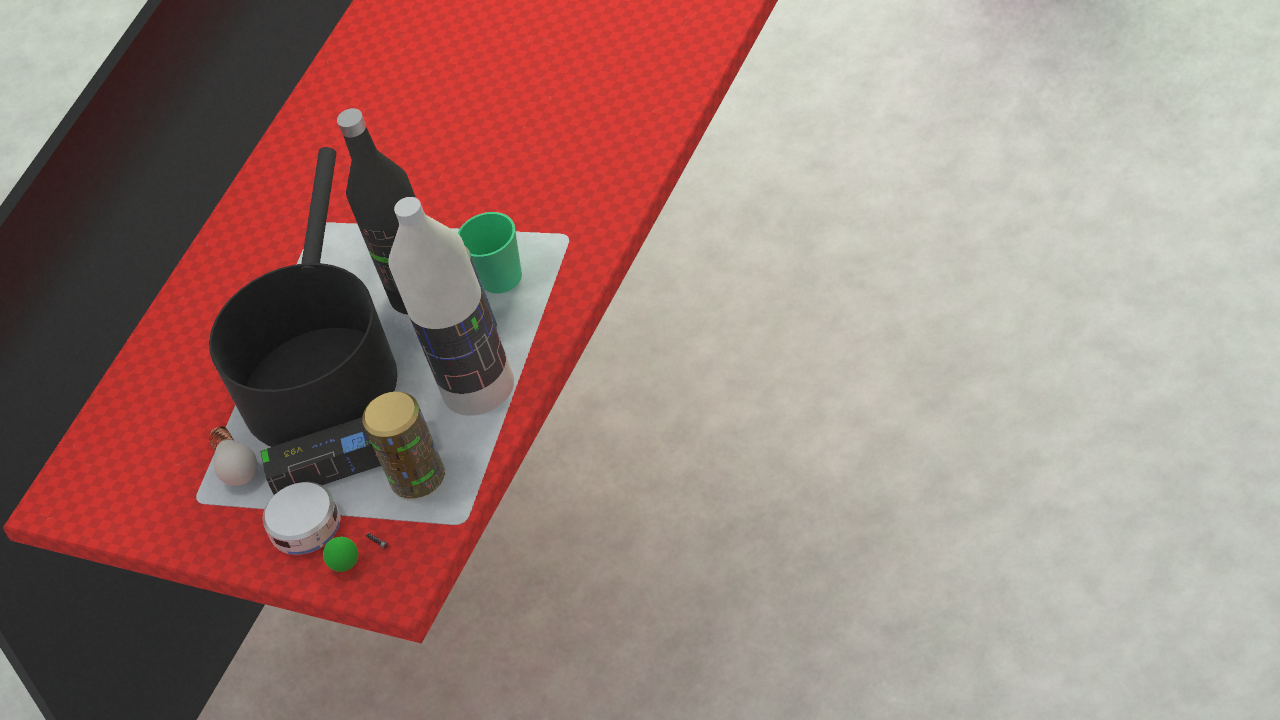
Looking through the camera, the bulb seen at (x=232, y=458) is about 11.7 feet away.
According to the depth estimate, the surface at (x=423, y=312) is 11.4 feet from the camera.
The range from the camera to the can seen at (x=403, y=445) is 11.4 feet.
